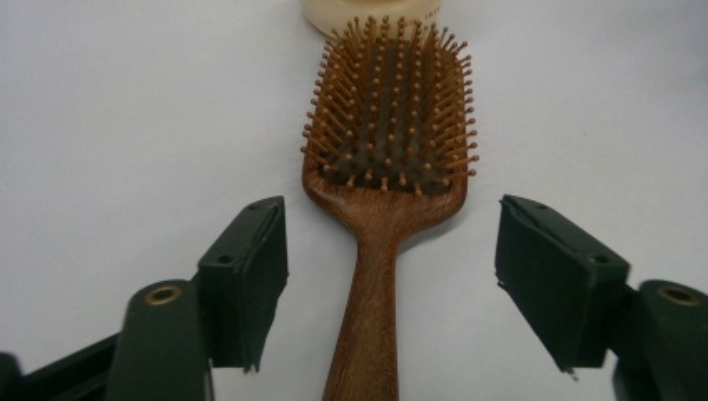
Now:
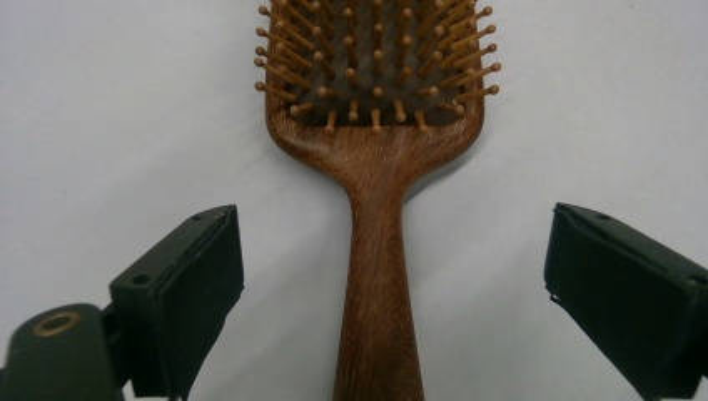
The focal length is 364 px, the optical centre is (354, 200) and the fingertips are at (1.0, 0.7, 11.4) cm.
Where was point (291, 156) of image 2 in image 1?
[316, 204]
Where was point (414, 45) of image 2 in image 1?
[417, 136]
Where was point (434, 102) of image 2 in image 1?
[429, 177]
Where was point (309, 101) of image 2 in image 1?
[337, 165]
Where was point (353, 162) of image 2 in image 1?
[363, 213]
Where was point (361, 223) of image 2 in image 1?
[364, 258]
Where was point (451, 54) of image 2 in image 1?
[444, 145]
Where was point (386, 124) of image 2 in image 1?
[391, 189]
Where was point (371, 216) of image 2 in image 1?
[372, 254]
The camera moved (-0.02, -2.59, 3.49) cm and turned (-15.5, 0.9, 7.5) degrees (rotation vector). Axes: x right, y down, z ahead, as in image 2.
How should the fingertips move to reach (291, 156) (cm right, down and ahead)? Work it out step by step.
In image 1: (316, 204)
Lens distortion: small
Corrected for the turn = (316, 204) rotated by (15.5, -0.9, -7.5) degrees = (303, 109)
Shift in y = 109 − 156 = -47 px
Pixels from centre = 109 − 200 = -91 px
Depth = (focal length × move down − pixels from centre × move ahead) ÷ shift = (364 × (-2.59) − (-91) × 3.49) ÷ (-47) = (-942.76 − (-317.59)) ÷ (-47) = -625.17 ÷ (-47) = 13.3 cm
Right of the camera = (x − centre x) × depth ÷ focal length = (291 − 354) × 13.3 ÷ 364 = -2.3 cm
Down from the camera = (y − centre y) × depth ÷ focal length = (156 − 200) × 13.3 ÷ 364 = -1.6 cm
Offset = (right, down, depth) − fingertips = (-2.3, -1.6, 13.3) − (1.0, 0.7, 11.4) = (-3.3, -2.3, 1.9) cm
If I closed now, would that point be between the fingertips? no
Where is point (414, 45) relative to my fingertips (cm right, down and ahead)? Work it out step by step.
In image 1: (417, 136)
Lens distortion: small
Corrected for the turn = (417, 136) rotated by (15.5, -0.9, -7.5) degrees = (400, 19)
Shift in y = 19 − 45 = -26 px
Pixels from centre = 19 − 200 = -181 px
Depth = (focal length × move down − pixels from centre × move ahead) ÷ shift = (364 × (-2.59) − (-181) × 3.49) ÷ (-26) = (-942.76 − (-631.69)) ÷ (-26) = -311.07 ÷ (-26) = 12.0 cm
Right of the camera = (x − centre x) × depth ÷ focal length = (414 − 354) × 12.0 ÷ 364 = 2.0 cm
Down from the camera = (y − centre y) × depth ÷ focal length = (45 − 200) × 12.0 ÷ 364 = -5.1 cm
Offset = (right, down, depth) − fingertips = (2.0, -5.1, 12.0) − (1.0, 0.7, 11.4) = (1.0, -5.8, 0.6) cm
If I closed now, would that point be between the fingertips? no
